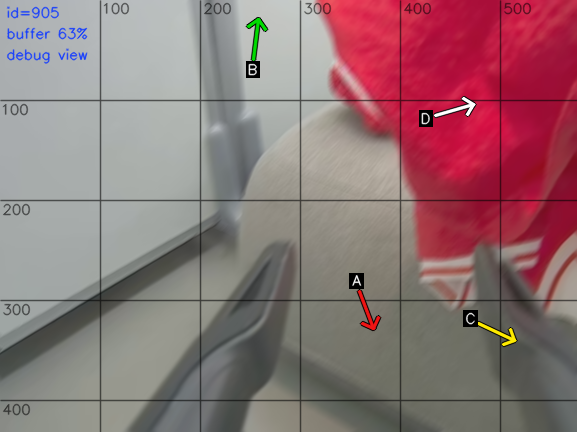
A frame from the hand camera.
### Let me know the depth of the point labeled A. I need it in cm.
~42.2 cm

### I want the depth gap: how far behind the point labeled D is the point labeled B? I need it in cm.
~59.3 cm

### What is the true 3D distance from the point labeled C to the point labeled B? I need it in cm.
~75.8 cm

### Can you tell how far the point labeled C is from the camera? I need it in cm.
~7.6 cm

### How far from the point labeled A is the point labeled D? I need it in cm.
~30.8 cm

